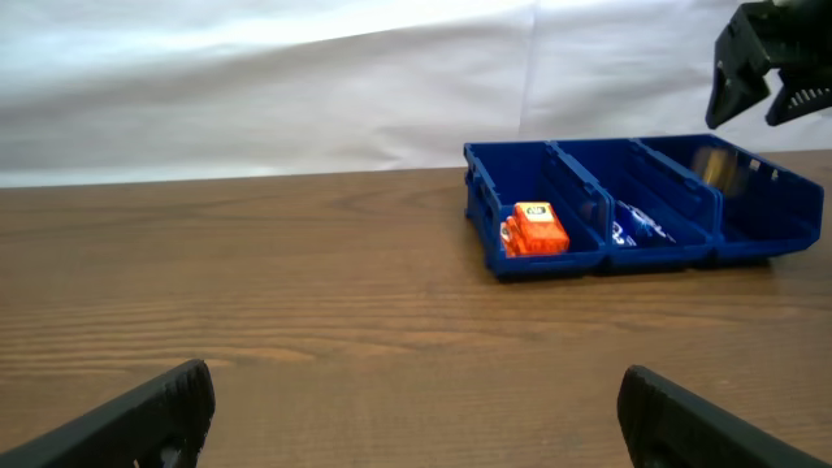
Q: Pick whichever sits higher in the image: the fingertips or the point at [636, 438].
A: In the image, the fingertips appear higher than the point at [636, 438].
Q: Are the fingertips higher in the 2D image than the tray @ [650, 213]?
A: No.
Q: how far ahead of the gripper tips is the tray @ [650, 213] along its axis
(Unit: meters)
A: The tray @ [650, 213] is 0.346 meters ahead.
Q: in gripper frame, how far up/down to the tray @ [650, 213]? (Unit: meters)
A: Move 0.102 meters down.
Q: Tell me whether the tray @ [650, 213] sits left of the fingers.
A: no
